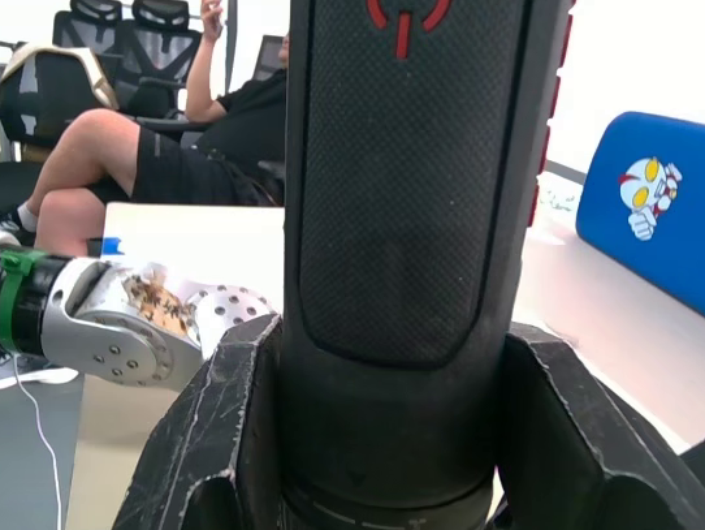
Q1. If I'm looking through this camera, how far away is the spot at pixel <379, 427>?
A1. 7.0cm

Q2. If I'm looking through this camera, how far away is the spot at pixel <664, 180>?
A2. 60.6cm

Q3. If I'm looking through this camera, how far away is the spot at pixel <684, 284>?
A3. 57.0cm

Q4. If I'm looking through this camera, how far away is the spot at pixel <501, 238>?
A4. 6.5cm

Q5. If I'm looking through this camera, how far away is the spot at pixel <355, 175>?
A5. 6.2cm

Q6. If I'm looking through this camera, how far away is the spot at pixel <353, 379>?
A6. 6.9cm

